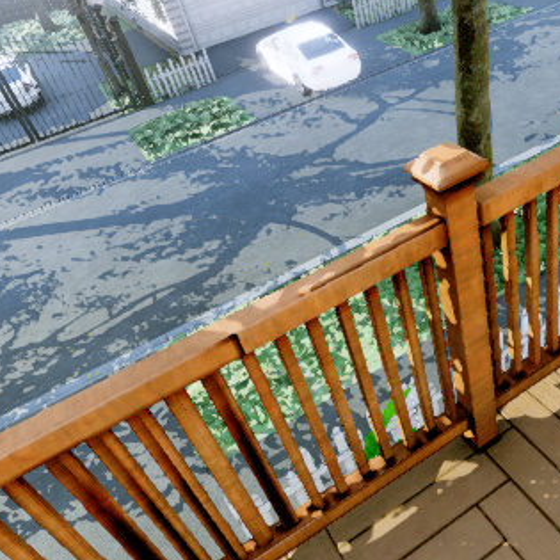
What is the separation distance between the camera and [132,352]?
9.53 meters

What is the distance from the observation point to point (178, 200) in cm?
1323

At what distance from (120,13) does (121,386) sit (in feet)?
108

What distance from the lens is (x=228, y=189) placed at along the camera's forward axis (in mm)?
12986

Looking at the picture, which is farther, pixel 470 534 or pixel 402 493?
pixel 402 493

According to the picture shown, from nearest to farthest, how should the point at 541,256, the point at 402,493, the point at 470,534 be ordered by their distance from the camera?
the point at 470,534 < the point at 402,493 < the point at 541,256

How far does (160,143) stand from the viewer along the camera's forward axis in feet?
52.6

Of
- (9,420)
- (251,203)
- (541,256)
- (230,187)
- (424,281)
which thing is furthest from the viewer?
(230,187)

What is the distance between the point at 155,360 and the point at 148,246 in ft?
36.0

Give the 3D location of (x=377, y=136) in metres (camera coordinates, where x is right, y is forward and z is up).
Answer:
(2.34, 13.07, 3.40)

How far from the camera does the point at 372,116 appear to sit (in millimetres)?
14017

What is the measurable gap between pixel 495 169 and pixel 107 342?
7658mm

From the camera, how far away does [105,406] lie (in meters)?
1.21

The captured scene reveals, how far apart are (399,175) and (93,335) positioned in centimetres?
638

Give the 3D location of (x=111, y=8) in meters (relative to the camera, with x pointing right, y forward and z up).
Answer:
(-8.82, 32.48, 14.77)

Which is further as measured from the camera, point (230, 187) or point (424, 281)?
point (230, 187)

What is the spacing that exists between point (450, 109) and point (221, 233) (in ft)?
20.8

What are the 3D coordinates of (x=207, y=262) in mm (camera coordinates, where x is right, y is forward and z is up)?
(-1254, 10910, 347)

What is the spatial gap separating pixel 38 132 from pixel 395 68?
11.1 metres

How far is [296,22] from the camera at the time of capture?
20.4 meters

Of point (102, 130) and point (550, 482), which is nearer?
point (550, 482)

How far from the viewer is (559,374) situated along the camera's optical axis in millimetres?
1996

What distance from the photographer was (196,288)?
10.3m
